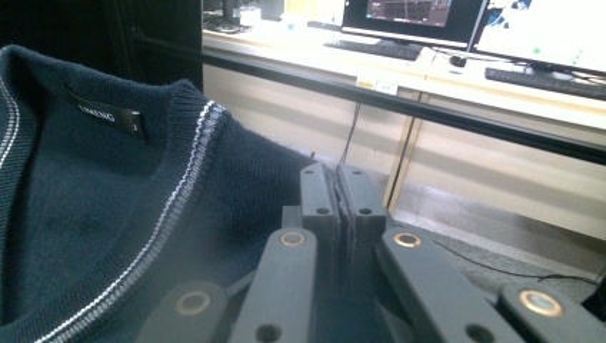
(1) How much distance separates the camera from the spot at (185, 322) in metres? Number only.
Solution: 0.05
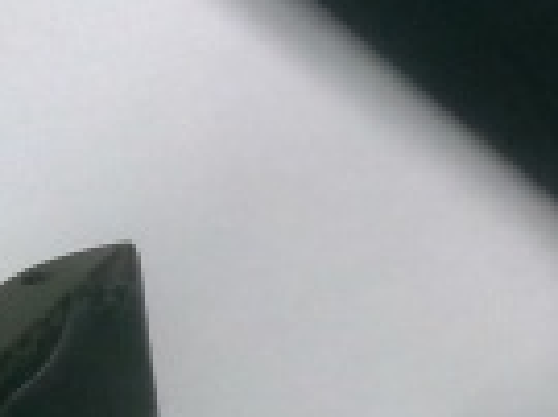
(2) How much distance separates the camera from the spot at (386, 229) in metres? Number only.
Solution: 0.18
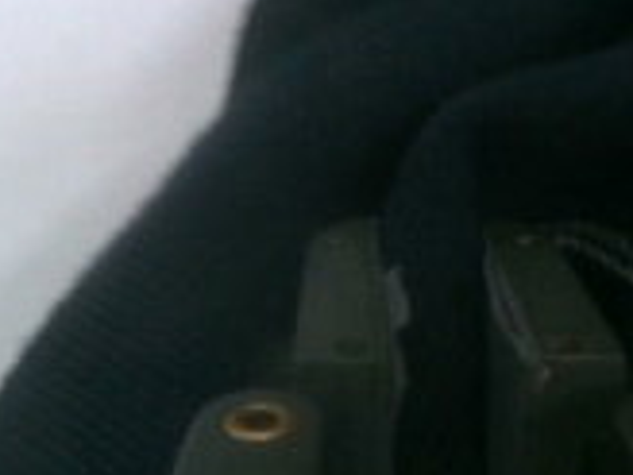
(3) How much distance separates the camera from the spot at (256, 449) in metres? Number only.
Solution: 0.07
